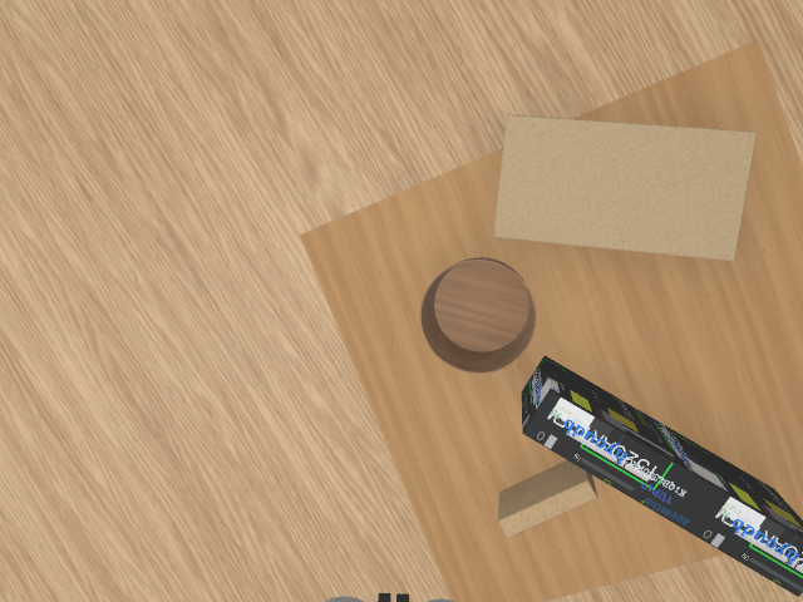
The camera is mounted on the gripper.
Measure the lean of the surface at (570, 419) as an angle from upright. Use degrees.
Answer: 90 deg
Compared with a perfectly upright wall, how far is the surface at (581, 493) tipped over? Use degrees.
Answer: 89 deg
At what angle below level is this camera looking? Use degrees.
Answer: 77 deg
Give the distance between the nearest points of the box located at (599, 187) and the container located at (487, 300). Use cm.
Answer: 1.5 centimeters
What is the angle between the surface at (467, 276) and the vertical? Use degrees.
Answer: 90 deg
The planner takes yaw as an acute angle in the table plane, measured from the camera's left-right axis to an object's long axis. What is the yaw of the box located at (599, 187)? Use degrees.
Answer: 5 deg
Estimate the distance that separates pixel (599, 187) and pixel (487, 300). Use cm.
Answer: 10.8 centimeters
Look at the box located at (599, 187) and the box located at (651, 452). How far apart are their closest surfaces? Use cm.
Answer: 8.1 centimeters
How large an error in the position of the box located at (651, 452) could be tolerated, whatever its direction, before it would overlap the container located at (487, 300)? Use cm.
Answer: 2.0 centimeters
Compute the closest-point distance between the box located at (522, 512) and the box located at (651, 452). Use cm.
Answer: 1.7 centimeters
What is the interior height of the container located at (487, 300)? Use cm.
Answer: 4.8 centimeters
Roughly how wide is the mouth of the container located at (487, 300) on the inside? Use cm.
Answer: 7.3 centimeters
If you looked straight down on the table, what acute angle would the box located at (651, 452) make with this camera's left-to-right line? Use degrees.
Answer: 29 deg
